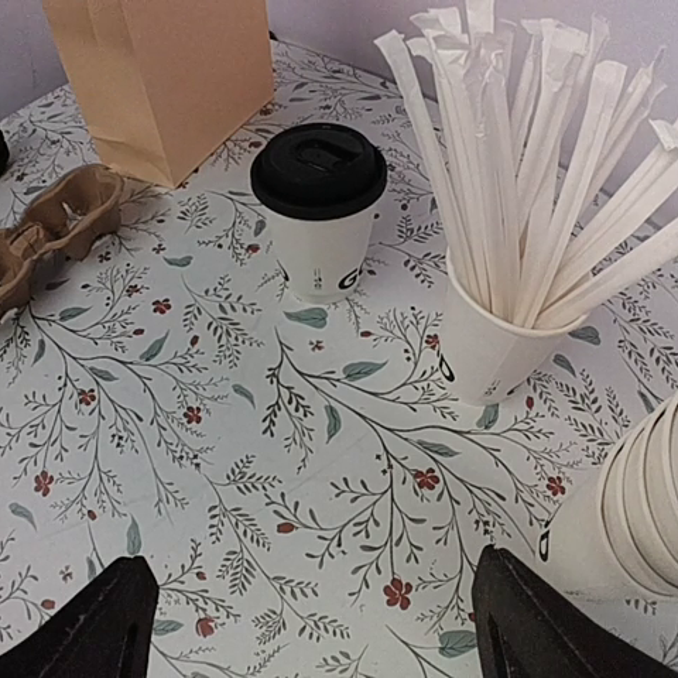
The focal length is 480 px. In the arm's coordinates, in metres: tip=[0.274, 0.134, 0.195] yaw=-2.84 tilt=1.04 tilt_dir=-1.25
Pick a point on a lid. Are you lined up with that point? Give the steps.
Lid: at (319, 170)
Where the gripper would land if lowered vertically: (322, 611)
Offset right in the picture ≈ 0.008 m
Offset up in the picture ≈ 0.233 m
Picture right, in the arm's axes = (cos(yaw), sin(yaw)) = (cos(-2.84), sin(-2.84)) = (-0.955, -0.297)
Picture up, in the arm's axes = (-sin(yaw), cos(yaw)) = (0.297, -0.955)
Move = offset right * picture right + offset up * picture up = 0.008 * (-0.955, -0.297) + 0.233 * (0.297, -0.955) = (0.062, -0.225) m
New position = tip + move = (0.274, 0.134) + (0.062, -0.225) = (0.336, -0.091) m
Distance to move = sqrt(0.062^2 + (-0.225)^2) = 0.233 m
Lined up (within 0.02 m)? 0.233 >= 0.02, so no
